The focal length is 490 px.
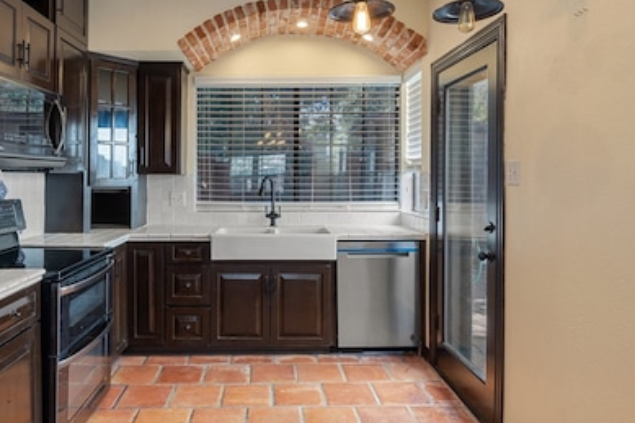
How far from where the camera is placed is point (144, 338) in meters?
3.55

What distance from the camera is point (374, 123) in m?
4.30

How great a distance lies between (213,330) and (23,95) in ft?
6.67

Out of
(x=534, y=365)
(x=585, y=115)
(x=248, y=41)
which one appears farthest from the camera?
(x=248, y=41)

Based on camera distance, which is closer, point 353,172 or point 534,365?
point 534,365

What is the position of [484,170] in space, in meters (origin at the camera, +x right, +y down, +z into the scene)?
(0.88, -0.23, 2.73)

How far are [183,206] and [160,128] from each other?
2.39 feet

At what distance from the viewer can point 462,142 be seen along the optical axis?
304cm

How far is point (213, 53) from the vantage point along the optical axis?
3881mm

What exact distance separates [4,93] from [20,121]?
0.62ft

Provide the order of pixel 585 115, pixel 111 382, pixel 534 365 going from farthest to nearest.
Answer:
pixel 111 382
pixel 534 365
pixel 585 115

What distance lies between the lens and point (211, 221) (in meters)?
4.19

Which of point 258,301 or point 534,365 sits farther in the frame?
point 258,301

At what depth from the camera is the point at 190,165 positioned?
413 centimetres

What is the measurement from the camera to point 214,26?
351 cm

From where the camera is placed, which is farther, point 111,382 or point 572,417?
point 111,382

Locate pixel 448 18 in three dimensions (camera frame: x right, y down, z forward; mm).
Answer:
(497, -745, 1915)

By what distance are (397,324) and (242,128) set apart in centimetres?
201

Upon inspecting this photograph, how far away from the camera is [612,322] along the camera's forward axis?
1795mm

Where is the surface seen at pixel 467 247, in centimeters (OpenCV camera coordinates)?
(86, 20, 301)

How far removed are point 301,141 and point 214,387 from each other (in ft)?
6.94

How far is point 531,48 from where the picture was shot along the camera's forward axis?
2.23 meters

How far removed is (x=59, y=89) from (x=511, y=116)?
2.61 m
